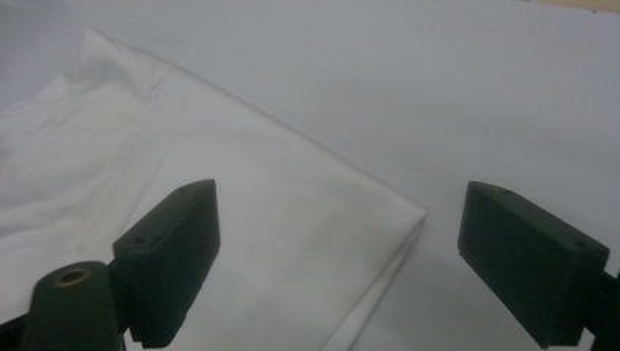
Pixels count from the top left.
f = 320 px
**Question:** Tell me how far into the scene the cloth at (220, 167) sits, measured from the camera. Use cm. Digits only.
**Answer:** 17.5

**Question:** i need the depth for point (274, 171)
Use cm. Digits only.
**Answer:** 16.8

**Question:** Figure out the depth difference between point (578, 108) and the closer point (475, 204)
Use cm. Digits only.
**Answer:** 7.0

**Question:** What margin of depth does point (282, 329) have over point (503, 255) (cm)? Digits only.
**Answer:** 4.9

